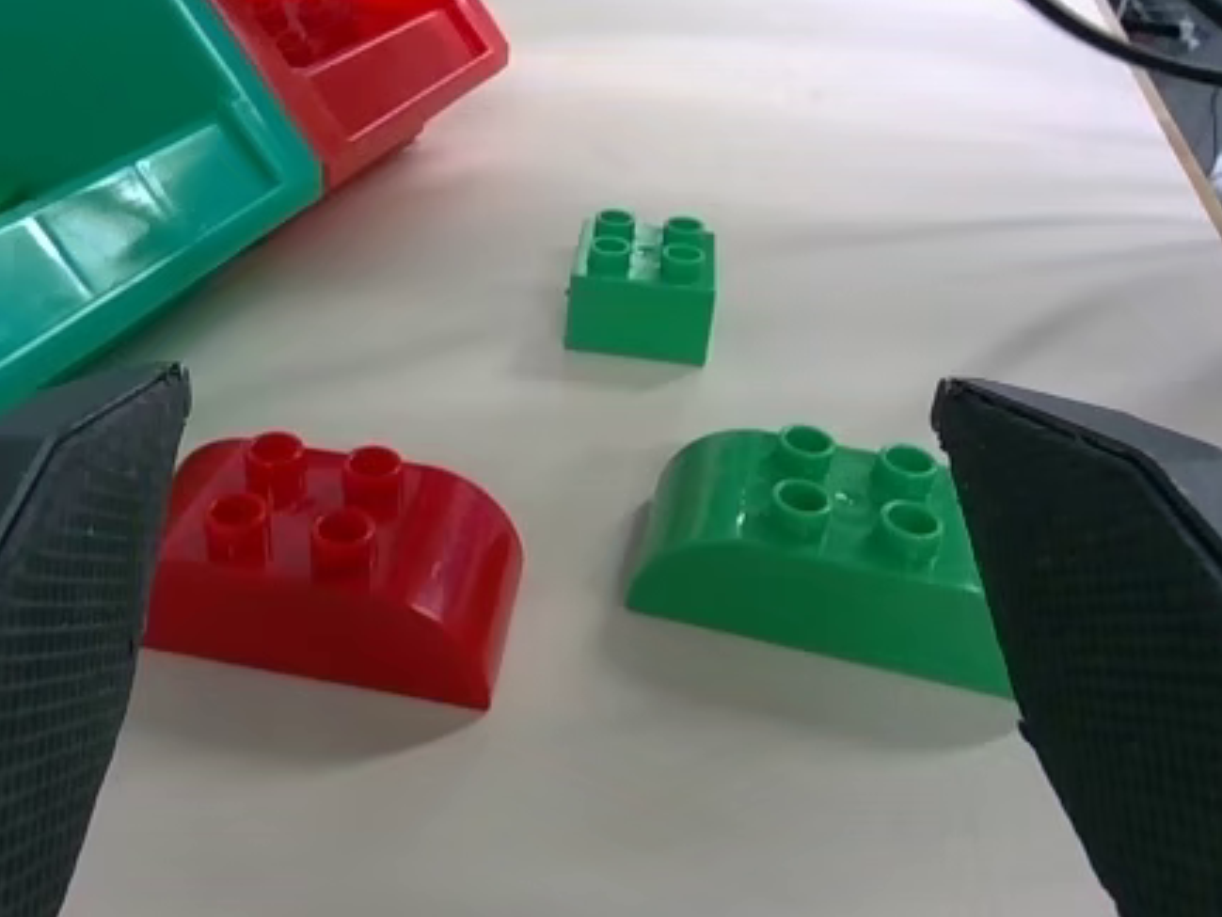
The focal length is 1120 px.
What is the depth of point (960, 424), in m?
0.100
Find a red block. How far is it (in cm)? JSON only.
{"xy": [359, 568], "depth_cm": 15.8}
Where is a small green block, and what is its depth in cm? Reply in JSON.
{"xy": [642, 280], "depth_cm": 24.2}
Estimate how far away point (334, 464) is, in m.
0.179
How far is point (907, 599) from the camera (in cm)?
16.0
